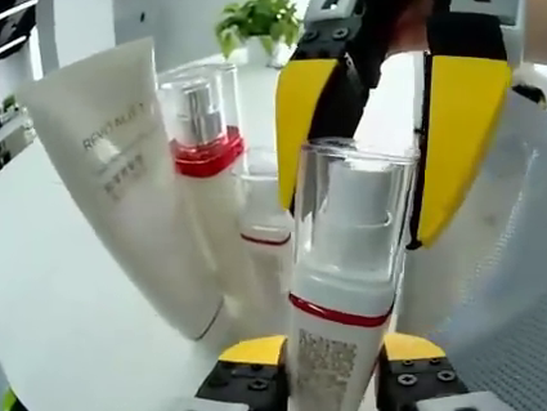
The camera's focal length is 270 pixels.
[request] When you look at this photo, can you tell me which of the two, the point at (276, 224) or the point at (352, 345), is positioned farther away from the camera that took it?
[reply] The point at (276, 224)
[request] Along the viewing direction, how far away is the point at (417, 391)?
[reply] ~5.5 cm
[request] Which sits closer to the camera, the point at (276, 186) or the point at (527, 101), in this frame?
[reply] The point at (276, 186)
[request] From the camera, how far is the point at (245, 182)?
[reply] ~13.0 cm
[request] Could you estimate how far the point at (265, 190) is from the camera?
[reply] ~12.8 cm
